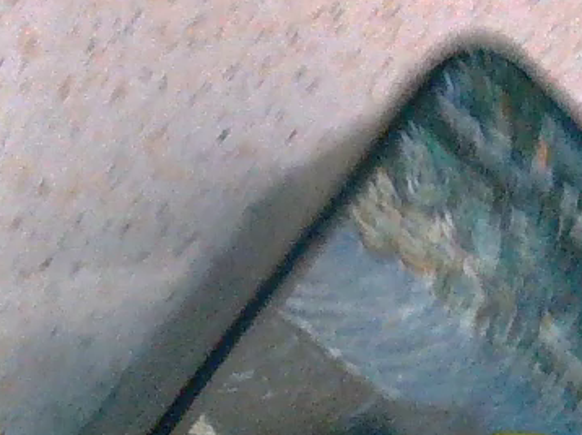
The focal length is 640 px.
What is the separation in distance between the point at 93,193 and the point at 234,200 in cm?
4.4

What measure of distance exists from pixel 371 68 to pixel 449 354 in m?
0.137

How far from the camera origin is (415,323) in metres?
0.117

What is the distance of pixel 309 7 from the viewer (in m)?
0.227

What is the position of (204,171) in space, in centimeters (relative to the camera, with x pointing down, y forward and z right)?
(-1.4, 19.9, -2.8)

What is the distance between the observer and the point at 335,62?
0.226 metres

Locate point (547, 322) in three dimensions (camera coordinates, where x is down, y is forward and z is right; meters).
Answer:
(0.020, 0.126, 0.049)

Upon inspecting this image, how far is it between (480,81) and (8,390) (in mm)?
140

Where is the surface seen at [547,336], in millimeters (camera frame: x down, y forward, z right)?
(23, 126, 49)

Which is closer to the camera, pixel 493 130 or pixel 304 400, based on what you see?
pixel 304 400

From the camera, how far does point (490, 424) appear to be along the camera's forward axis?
11.8 centimetres

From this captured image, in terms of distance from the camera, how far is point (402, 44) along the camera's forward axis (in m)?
0.238

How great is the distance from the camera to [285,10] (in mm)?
223

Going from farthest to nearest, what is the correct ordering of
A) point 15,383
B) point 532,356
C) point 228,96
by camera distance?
point 228,96 → point 15,383 → point 532,356

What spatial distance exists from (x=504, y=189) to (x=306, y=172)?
9.1cm

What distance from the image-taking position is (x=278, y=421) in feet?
0.345

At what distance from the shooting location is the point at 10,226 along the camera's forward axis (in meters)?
0.173

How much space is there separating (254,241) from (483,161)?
0.089 metres

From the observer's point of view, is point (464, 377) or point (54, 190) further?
point (54, 190)

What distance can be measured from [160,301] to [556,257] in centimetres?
10.8

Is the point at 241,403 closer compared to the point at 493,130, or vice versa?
the point at 241,403

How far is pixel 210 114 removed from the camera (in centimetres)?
20.4

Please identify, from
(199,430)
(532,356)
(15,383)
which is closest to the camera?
(199,430)
